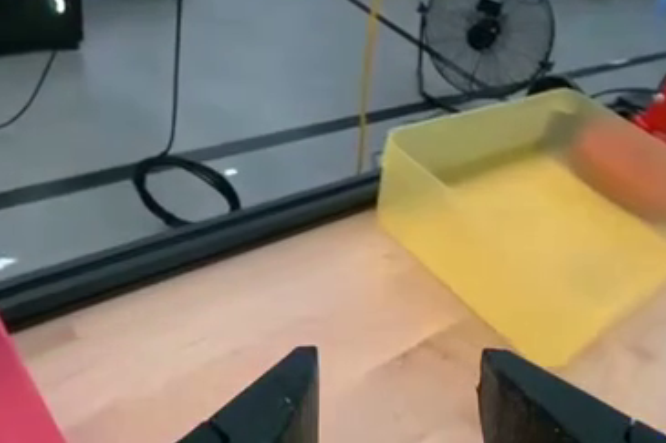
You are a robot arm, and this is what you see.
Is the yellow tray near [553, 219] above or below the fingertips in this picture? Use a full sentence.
In the picture, the yellow tray near [553, 219] is above the fingertips.

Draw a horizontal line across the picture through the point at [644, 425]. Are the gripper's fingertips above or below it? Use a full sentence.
The gripper's fingertips appear above the point at [644, 425] in the picture.

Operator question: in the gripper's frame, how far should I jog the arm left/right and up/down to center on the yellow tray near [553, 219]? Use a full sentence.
In the gripper frame, pointing the fingers straight at the yellow tray near [553, 219] calls for a shift of 16.8 cm to the right and 8.0 cm down.

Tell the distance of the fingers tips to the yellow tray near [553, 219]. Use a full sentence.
From the fingertips, the distance to the yellow tray near [553, 219] comes to 42.6 cm.

